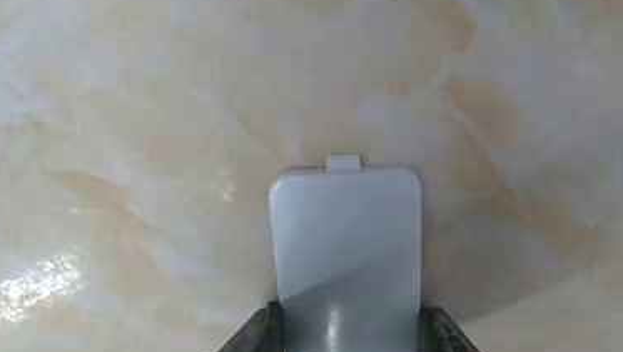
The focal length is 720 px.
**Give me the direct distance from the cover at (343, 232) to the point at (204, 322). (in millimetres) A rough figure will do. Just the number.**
39

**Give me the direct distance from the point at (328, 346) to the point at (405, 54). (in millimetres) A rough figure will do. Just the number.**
61

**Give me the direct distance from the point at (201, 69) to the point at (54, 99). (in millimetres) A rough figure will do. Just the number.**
26

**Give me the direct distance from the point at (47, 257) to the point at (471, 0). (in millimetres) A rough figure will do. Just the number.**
94

